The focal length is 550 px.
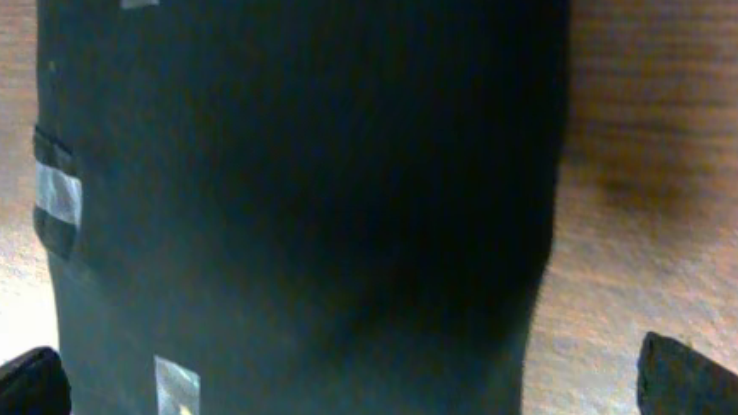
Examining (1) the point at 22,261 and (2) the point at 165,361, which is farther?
(1) the point at 22,261

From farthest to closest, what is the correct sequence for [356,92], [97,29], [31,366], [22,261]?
[22,261] → [97,29] → [356,92] → [31,366]

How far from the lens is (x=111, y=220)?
124 mm

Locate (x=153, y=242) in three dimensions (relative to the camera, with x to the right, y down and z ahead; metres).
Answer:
(-0.047, 0.008, 0.119)

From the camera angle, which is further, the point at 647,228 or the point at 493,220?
the point at 647,228

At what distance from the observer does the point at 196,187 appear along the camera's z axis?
0.113 meters

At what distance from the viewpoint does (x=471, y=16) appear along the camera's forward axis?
98 millimetres

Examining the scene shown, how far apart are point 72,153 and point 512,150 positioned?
103 millimetres

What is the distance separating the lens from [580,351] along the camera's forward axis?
0.463 feet

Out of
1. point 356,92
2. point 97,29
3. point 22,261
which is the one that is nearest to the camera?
point 356,92

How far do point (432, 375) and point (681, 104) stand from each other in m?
0.083

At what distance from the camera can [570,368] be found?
0.467 feet

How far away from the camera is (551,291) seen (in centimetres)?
14.2

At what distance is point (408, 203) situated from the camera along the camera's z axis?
0.342 ft

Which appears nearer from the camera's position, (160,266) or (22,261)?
(160,266)

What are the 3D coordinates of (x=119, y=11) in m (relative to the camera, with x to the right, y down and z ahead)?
(-0.056, -0.044, 0.118)

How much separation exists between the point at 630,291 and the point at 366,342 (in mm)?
68

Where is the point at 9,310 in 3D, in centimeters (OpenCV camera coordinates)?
(-14.4, 4.1, 21.2)

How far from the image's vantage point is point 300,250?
0.356ft

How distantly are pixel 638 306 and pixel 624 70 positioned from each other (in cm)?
5.6

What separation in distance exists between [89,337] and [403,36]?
107 mm

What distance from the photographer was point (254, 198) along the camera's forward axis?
0.110 meters

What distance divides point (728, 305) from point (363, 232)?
87 mm
